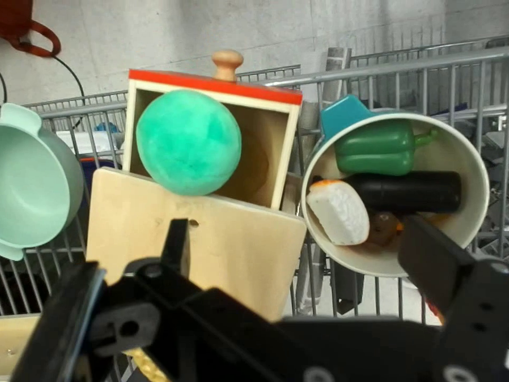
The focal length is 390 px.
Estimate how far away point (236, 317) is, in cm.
9.0
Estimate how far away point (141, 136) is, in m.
0.230
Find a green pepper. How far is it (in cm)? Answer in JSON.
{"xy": [374, 150], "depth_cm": 29.3}
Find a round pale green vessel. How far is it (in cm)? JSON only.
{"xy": [188, 136], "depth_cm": 21.8}
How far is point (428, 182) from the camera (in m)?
0.302
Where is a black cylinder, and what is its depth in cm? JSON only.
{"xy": [424, 191], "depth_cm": 30.2}
